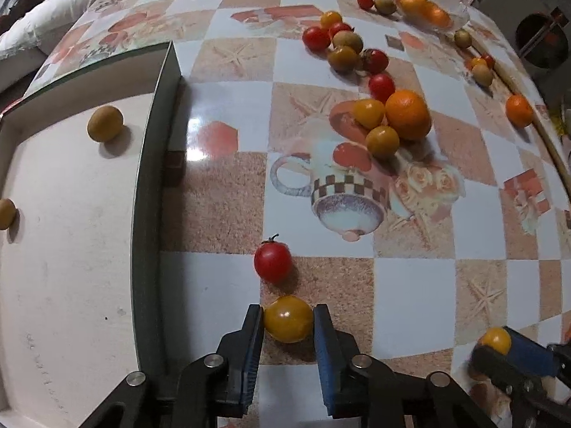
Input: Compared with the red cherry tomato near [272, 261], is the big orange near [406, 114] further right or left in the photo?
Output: right
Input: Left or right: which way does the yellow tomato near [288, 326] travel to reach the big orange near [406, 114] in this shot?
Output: right
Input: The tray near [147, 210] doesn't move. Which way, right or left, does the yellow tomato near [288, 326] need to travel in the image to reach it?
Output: left
